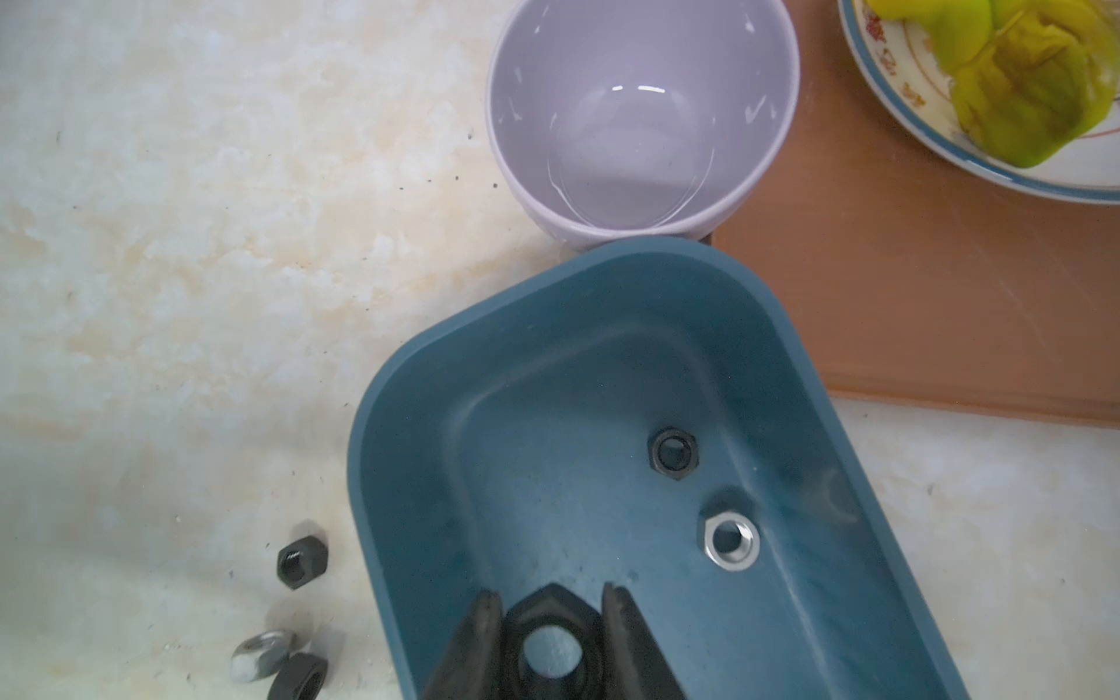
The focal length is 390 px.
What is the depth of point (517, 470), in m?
0.197
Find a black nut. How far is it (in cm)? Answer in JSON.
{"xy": [527, 612], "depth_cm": 8.6}
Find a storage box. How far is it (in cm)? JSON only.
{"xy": [546, 497], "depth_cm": 19.4}
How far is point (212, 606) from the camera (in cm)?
21.6
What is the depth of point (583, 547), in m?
0.190
